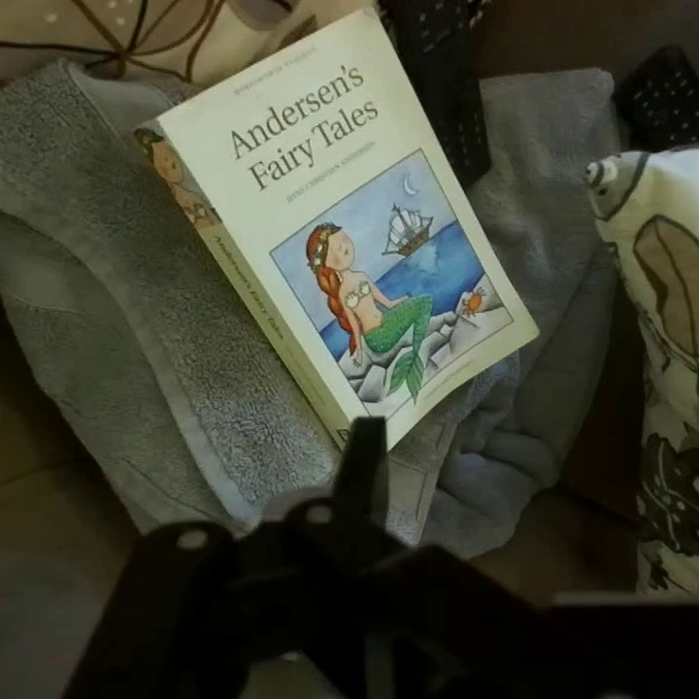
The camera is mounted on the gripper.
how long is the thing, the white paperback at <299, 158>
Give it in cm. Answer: approximately 19.3 centimeters
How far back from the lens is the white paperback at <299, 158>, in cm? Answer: approximately 33.5 centimeters
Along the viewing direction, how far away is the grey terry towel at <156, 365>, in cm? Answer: approximately 34.8 centimeters
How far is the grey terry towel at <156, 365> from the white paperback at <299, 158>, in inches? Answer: approximately 4.8 inches
